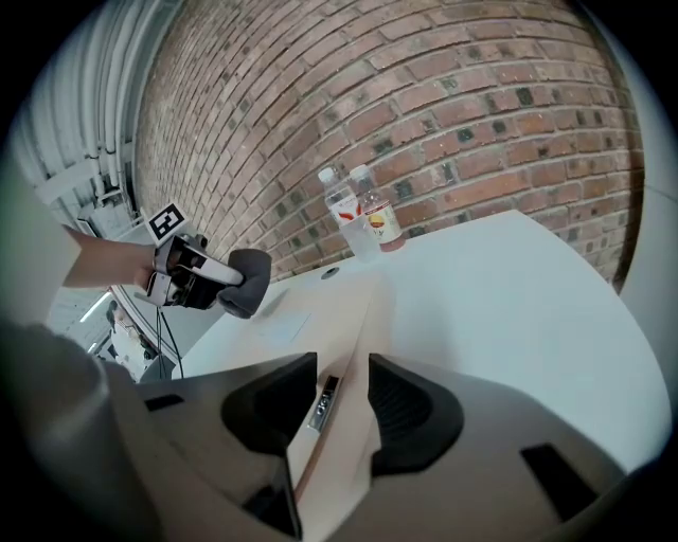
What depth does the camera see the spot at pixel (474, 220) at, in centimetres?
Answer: 28.7 cm
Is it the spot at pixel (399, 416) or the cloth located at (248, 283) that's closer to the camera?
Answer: The spot at pixel (399, 416)
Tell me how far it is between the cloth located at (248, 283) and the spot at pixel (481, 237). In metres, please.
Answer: 0.401 m
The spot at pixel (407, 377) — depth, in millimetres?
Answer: 70 mm
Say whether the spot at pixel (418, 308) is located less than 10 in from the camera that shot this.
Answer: Yep
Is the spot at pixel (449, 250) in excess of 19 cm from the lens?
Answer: Yep
